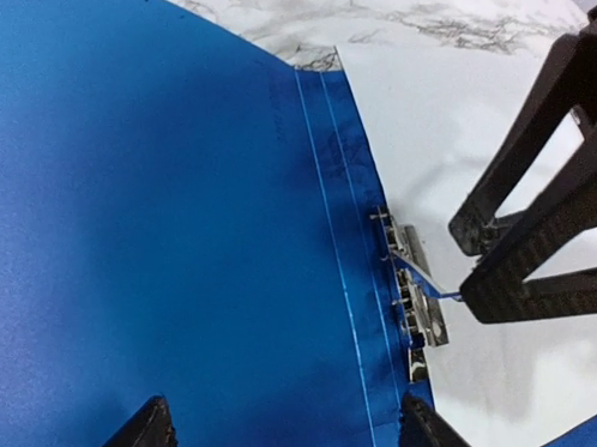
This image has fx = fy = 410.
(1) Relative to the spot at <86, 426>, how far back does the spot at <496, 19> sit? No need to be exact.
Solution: 0.20 meters.
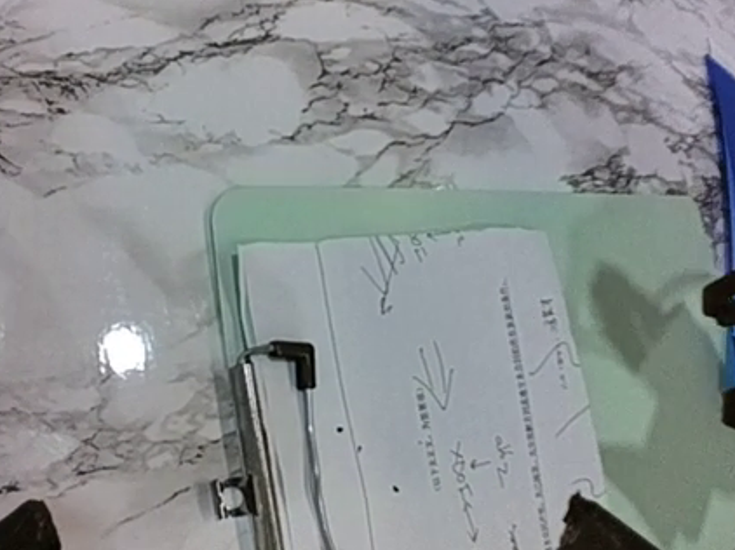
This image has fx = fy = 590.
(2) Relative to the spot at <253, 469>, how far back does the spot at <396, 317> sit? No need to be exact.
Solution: 0.04 meters.
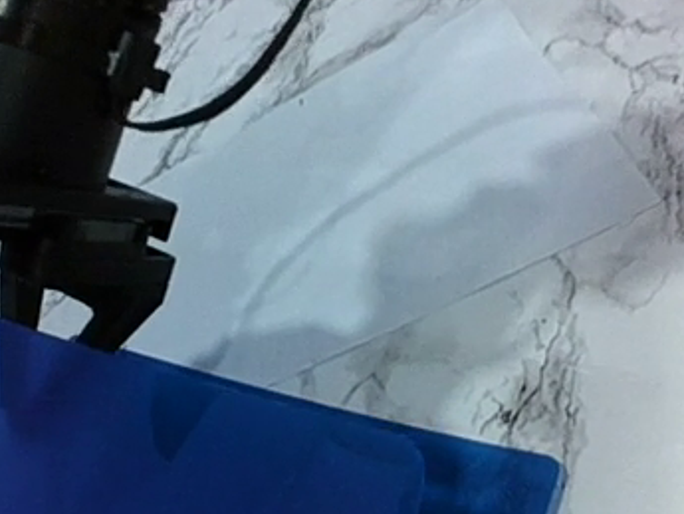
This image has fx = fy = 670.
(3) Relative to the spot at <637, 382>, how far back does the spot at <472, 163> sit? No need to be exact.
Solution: 0.11 meters.
